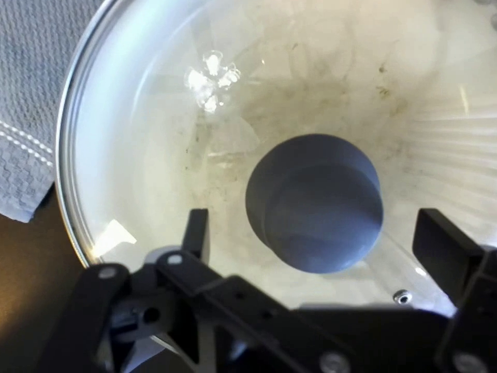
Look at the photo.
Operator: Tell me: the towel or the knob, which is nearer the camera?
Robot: the knob
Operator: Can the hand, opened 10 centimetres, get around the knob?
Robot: yes
